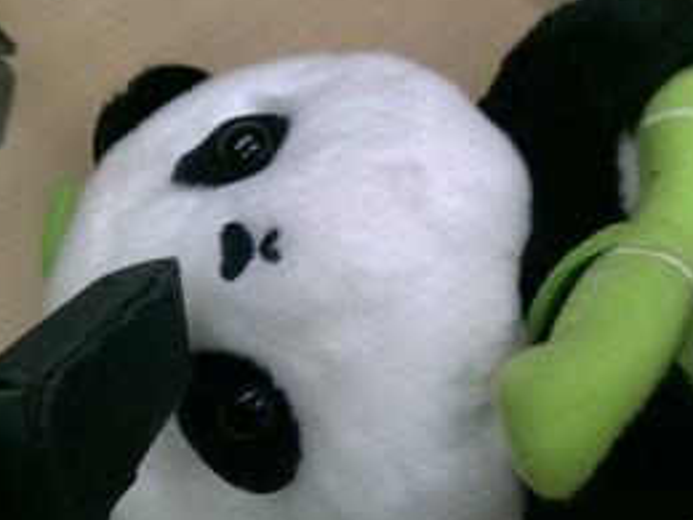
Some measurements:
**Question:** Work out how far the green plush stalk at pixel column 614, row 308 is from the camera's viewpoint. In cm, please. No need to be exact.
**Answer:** Maybe 8 cm.

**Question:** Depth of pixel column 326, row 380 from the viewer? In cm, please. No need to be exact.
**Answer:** I'd say 9 cm.

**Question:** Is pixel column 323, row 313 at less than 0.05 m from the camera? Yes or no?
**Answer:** no

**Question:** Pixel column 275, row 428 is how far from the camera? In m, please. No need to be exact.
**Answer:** Maybe 0.10 m.

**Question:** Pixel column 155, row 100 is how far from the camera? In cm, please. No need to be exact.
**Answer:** That's 15 cm.

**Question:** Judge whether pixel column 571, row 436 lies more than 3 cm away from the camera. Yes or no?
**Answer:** yes

